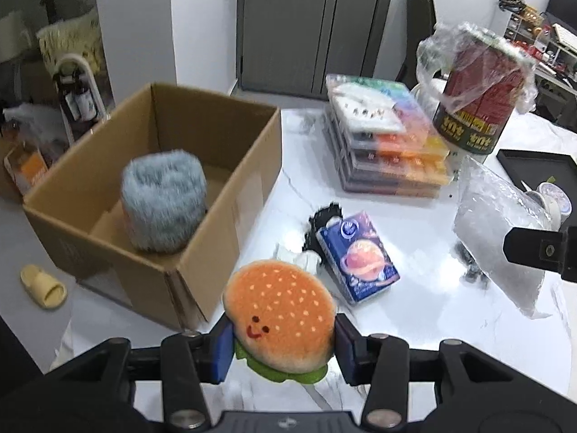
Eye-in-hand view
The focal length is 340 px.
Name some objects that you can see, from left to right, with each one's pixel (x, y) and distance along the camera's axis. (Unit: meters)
1. cardboard box: [26, 165]; 1.004 m
2. cardboard box: [38, 86]; 1.198 m
3. clear plastic bag: [40, 124]; 1.074 m
4. yellow slipper: [49, 293]; 0.945 m
5. cardboard box: [75, 211]; 0.271 m
6. gray fuzzy plush toy: [163, 195]; 0.264 m
7. purple planet box: [359, 262]; 0.293 m
8. clear plastic bag: [458, 47]; 0.312 m
9. dark red can: [486, 65]; 0.291 m
10. clear plastic bag: [490, 206]; 0.161 m

